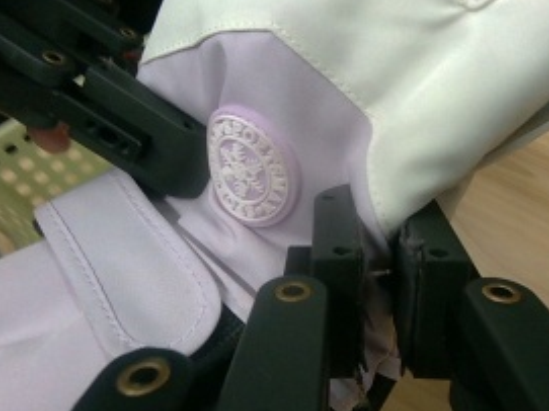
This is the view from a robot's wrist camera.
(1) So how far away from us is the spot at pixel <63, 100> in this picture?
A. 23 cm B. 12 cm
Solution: B
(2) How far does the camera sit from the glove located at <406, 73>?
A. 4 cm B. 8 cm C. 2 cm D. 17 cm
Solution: B
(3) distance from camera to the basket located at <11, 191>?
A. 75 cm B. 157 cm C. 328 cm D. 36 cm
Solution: D
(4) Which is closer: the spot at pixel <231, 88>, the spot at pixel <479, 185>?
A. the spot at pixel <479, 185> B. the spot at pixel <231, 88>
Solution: B
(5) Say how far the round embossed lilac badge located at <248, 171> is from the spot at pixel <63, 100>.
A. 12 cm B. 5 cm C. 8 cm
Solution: B
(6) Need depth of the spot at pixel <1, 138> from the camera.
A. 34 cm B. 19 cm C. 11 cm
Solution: A
